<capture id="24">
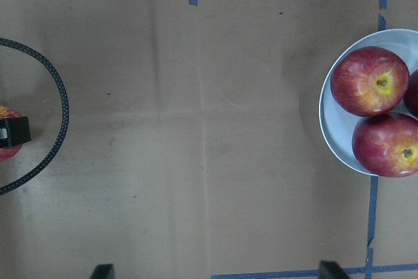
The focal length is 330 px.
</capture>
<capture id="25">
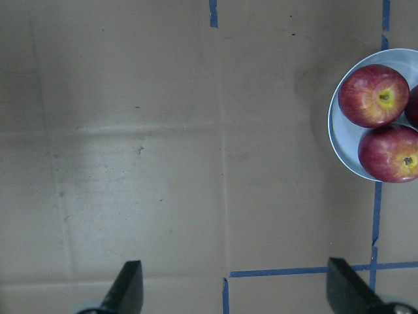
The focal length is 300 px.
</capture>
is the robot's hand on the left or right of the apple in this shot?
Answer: Left.
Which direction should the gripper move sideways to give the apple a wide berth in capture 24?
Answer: Left.
